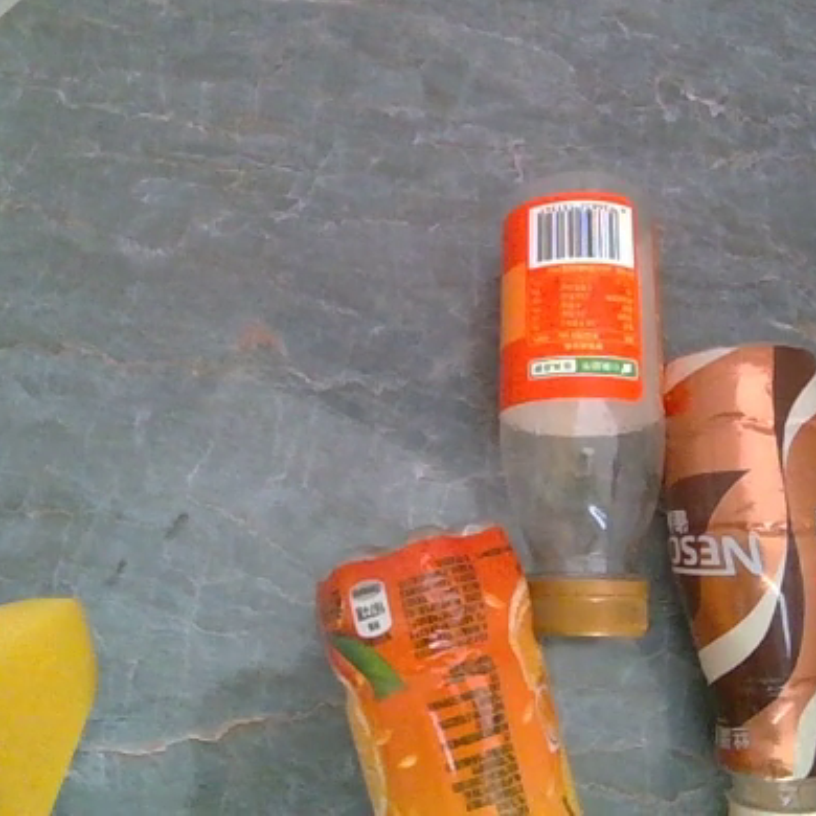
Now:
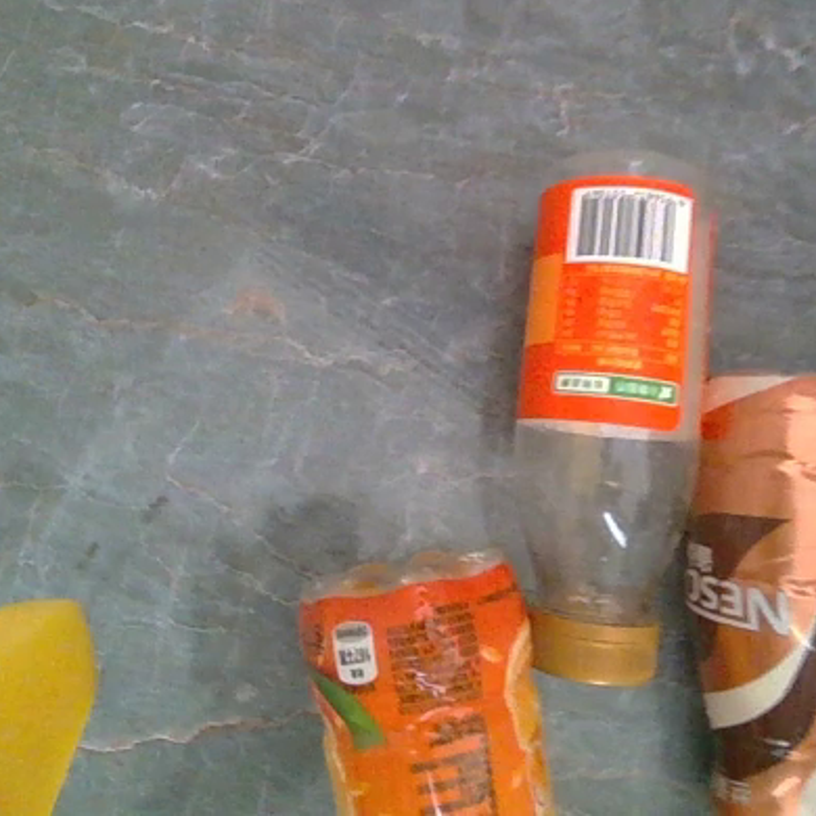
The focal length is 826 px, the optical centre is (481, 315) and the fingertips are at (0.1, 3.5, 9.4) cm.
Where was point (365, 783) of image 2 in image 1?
[387, 730]
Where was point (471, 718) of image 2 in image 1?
[480, 658]
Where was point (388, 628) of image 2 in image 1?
[398, 582]
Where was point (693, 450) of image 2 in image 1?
[658, 422]
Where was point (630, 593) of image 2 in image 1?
[616, 551]
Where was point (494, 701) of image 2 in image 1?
[500, 643]
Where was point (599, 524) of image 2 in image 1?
[581, 489]
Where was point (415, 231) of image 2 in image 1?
[396, 269]
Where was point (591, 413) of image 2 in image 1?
[563, 391]
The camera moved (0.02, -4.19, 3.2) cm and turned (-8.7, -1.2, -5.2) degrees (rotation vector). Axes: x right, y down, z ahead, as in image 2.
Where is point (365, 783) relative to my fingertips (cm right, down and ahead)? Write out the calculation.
Same point in image 1: (387, 730)
Lens distortion: small
Corrected for the turn = (387, 730) rotated by (8.7, 1.2, 5.2) degrees = (380, 574)
Parallax in y = 574 − 783 = -209 px
Pixels from centre = 574 − 315 = 259 px
Depth = (focal length × move down − pixels from centre × move ahead) ÷ parallax = (826 × (-4.19) − 259 × 3.2) ÷ (-209) = (-3460.94 − 828.8) ÷ (-209) = -4289.74 ÷ (-209) = 20.5 cm
Right of the camera = (x − centre x) × depth ÷ focal length = (365 − 481) × 20.5 ÷ 826 = -2.9 cm
Down from the camera = (y − centre y) × depth ÷ focal length = (783 − 315) × 20.5 ÷ 826 = 11.6 cm
From the fingertips = (right, down, depth) − fingertips = (-2.9, 11.6, 20.5) − (0.1, 3.5, 9.4) = (-3.0, 8.1, 11.1) cm
Between the fingers? no
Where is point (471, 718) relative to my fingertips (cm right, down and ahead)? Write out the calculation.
Same point in image 1: (480, 658)
Lens distortion: small
Corrected for the turn = (480, 658) rotated by (8.7, 1.2, 5.2) degrees = (473, 518)
Parallax in y = 518 − 718 = -200 px
Pixels from centre = 518 − 315 = 203 px
Depth = (focal length × move down − pixels from centre × move ahead) ÷ parallax = (826 × (-4.19) − 203 × 3.2) ÷ (-200) = (-3460.94 − 649.6) ÷ (-200) = -4110.54 ÷ (-200) = 20.6 cm
Right of the camera = (x − centre x) × depth ÷ focal length = (471 − 481) × 20.6 ÷ 826 = -0.2 cm
Down from the camera = (y − centre y) × depth ÷ focal length = (718 − 315) × 20.6 ÷ 826 = 10.1 cm
From the fingertips = (right, down, depth) − fingertips = (-0.2, 10.1, 20.6) − (0.1, 3.5, 9.4) = (-0.3, 6.6, 11.2) cm
Between the fingers? no
